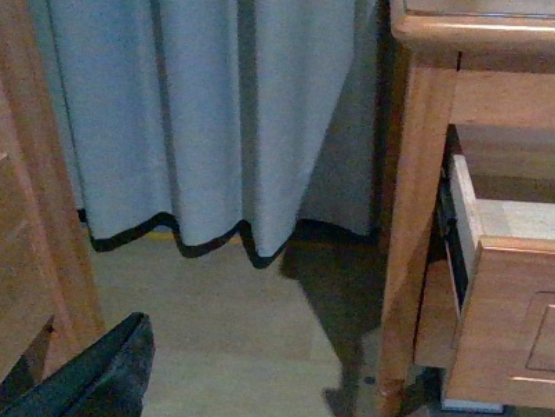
Depth estimate for the point at (x=505, y=109), please. Answer in centimetres.
44.5
For the point at (x=26, y=250) and the point at (x=274, y=210), whose distance to the camera is larger?
point at (x=274, y=210)
how far away is the point at (x=203, y=102) from the point at (x=177, y=18)
Answer in centimetres.
12.3
Between the point at (x=120, y=250) and the point at (x=274, y=210), what's the distance, in centimetres?
32.7
Work out which of the point at (x=120, y=250) and the point at (x=203, y=102) is closer to the camera.
point at (x=203, y=102)
Who's farther from the camera here, the point at (x=177, y=18) or the point at (x=65, y=272)?
point at (x=177, y=18)
